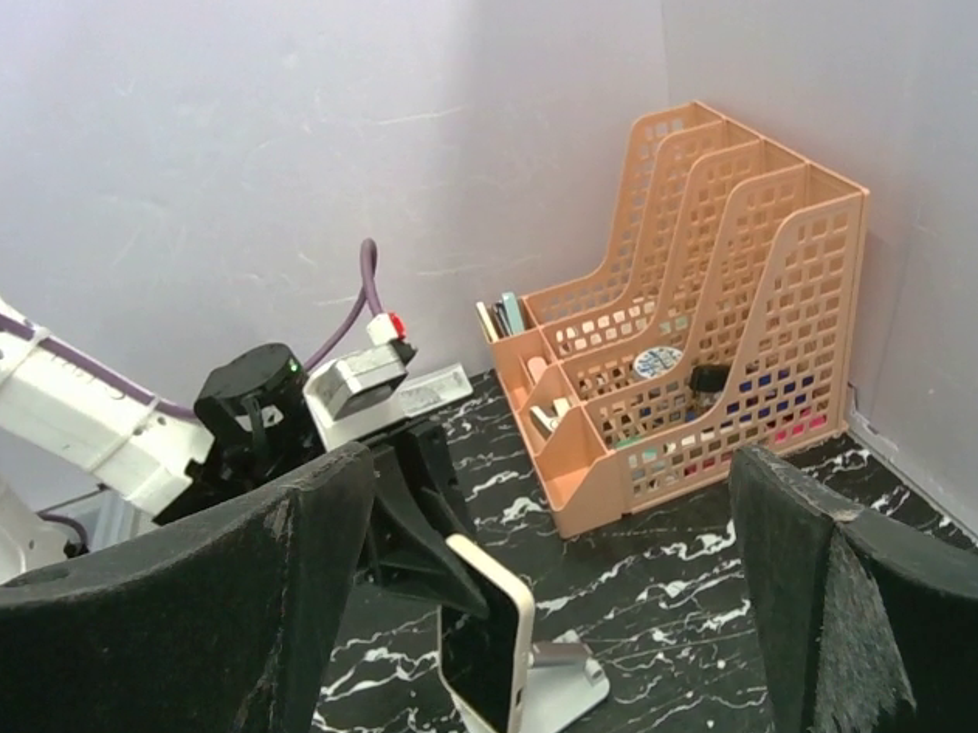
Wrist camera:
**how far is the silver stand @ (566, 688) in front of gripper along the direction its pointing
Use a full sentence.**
Along the tool axis, the silver stand @ (566, 688) sits beyond the tool tip by 7.1 cm.

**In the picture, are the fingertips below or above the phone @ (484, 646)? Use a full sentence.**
The fingertips appear above the phone @ (484, 646) in the picture.

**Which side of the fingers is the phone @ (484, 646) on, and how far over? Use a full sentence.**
I need to move sideways to line up with the phone @ (484, 646), and the move is 5.4 cm to the left.

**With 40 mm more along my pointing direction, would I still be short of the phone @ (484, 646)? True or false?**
true

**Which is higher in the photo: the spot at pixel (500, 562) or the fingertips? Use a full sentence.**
The fingertips are higher in the photo.

